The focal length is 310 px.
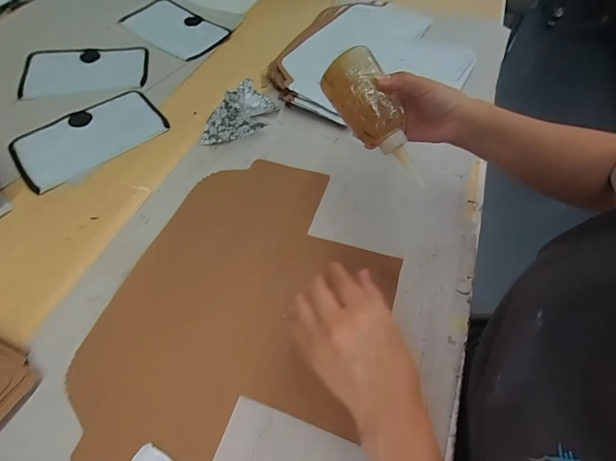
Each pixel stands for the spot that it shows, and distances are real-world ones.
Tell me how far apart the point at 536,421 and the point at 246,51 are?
91.1 centimetres

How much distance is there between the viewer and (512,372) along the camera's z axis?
9.42 inches

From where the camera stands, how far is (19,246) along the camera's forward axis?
40.9cm

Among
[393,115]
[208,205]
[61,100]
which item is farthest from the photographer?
[61,100]

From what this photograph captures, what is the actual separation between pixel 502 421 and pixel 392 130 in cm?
27.4

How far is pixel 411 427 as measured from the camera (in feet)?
0.741

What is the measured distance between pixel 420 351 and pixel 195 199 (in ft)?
1.143

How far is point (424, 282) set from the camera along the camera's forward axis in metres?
0.386

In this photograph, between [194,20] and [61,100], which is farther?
[194,20]

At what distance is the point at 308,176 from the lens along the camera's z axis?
0.476m

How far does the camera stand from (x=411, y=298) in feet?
1.242

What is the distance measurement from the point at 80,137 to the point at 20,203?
146 millimetres

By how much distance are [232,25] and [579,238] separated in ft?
2.575

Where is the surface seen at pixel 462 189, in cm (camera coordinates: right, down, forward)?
(22.8, -6.1, 46.0)

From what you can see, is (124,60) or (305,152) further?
(124,60)

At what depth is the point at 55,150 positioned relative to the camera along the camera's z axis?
513 millimetres

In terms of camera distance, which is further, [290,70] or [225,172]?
[290,70]

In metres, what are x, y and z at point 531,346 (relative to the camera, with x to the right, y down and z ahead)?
(0.169, 0.087, 0.237)

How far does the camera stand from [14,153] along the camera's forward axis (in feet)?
1.597

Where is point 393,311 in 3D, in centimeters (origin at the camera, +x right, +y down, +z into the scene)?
(10.2, 9.6, 37.1)

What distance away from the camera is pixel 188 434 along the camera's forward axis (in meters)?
0.327

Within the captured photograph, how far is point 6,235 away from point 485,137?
622 mm

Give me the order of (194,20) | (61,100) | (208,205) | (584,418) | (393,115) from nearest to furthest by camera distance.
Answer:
(584,418)
(393,115)
(208,205)
(61,100)
(194,20)
